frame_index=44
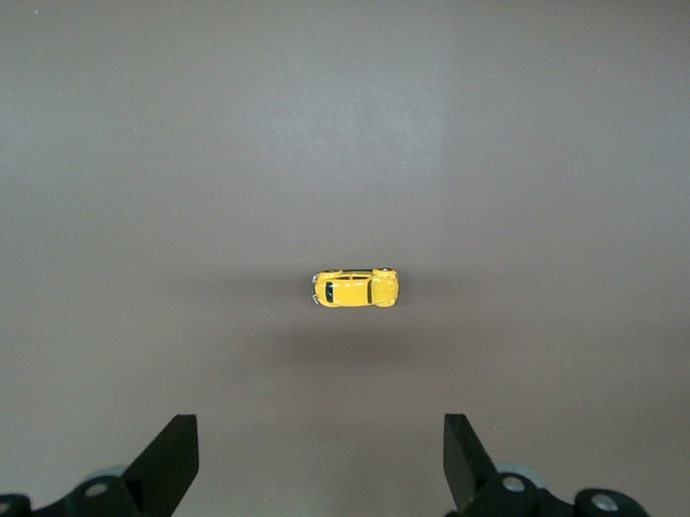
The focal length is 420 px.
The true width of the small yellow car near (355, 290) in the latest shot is 46 millimeters.
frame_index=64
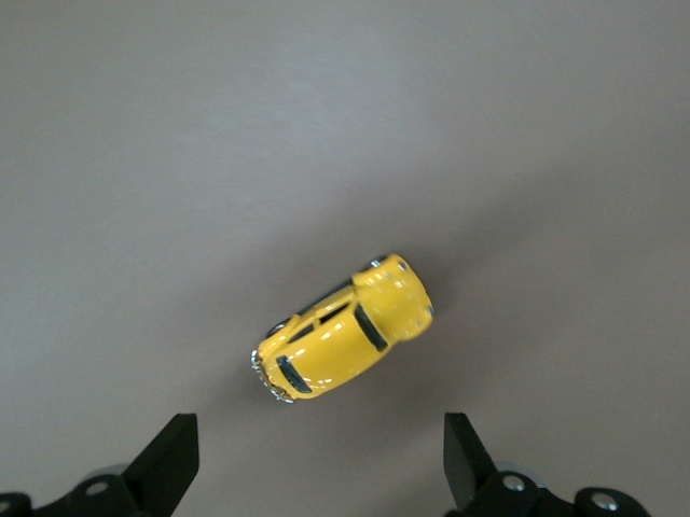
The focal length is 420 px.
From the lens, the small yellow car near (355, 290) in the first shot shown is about 514 millimeters away.
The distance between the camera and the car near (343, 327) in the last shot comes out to 224 millimeters.
